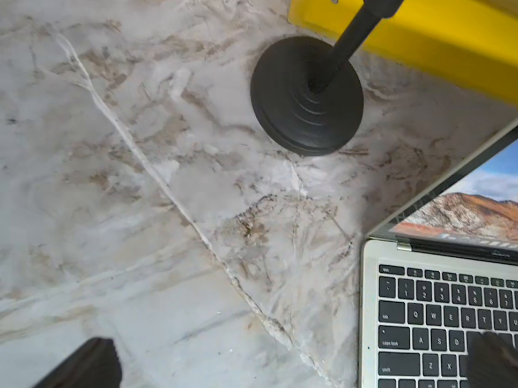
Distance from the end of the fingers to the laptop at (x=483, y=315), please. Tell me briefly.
Around 0.320 m to the laptop at (x=483, y=315).

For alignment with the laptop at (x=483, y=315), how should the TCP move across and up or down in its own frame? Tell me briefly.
Go 0.179 m to the right and 0.198 m down.

